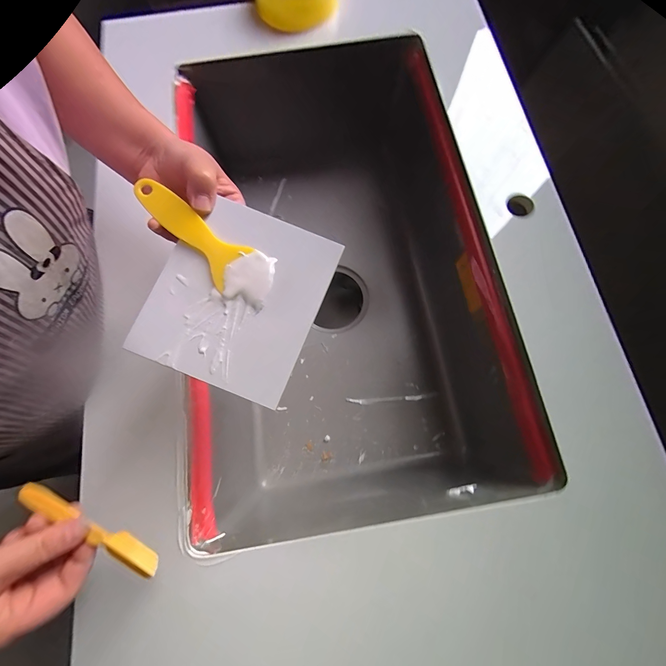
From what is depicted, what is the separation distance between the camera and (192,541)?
30.6 centimetres

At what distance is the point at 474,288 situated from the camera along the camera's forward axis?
424 millimetres

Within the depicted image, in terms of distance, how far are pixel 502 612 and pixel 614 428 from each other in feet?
0.868

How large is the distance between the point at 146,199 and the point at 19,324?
132 mm

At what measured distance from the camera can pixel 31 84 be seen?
19.9 cm

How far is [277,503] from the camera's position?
1.543 ft

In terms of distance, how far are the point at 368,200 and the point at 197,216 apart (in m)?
0.529

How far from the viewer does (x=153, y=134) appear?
0.282 metres

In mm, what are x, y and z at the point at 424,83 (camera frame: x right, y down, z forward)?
(138, -375, 453)

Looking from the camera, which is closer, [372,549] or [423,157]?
[372,549]

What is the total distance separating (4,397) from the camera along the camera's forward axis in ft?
0.761

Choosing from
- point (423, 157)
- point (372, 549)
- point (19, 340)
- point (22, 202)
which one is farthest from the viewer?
point (423, 157)

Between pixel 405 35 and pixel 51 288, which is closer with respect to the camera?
pixel 51 288

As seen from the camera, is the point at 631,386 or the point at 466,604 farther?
the point at 466,604

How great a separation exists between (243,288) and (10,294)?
15.0 centimetres

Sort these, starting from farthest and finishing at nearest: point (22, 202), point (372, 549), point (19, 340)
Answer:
point (372, 549) > point (19, 340) > point (22, 202)

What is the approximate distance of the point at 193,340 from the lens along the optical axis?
245mm

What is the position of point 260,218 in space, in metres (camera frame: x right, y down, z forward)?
(-0.065, -0.102, 0.270)

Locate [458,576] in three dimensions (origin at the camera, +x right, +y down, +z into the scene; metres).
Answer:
(0.173, 0.335, 0.416)

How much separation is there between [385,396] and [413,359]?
8.6 cm

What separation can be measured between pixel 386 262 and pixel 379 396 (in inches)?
11.97

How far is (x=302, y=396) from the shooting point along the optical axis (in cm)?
53.8

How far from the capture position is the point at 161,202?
0.840 ft
